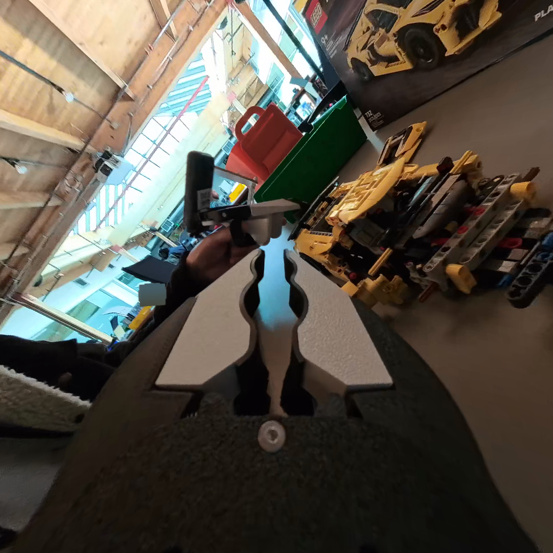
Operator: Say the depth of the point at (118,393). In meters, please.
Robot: Around 0.062 m.
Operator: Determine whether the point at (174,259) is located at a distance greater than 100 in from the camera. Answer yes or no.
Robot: Yes.
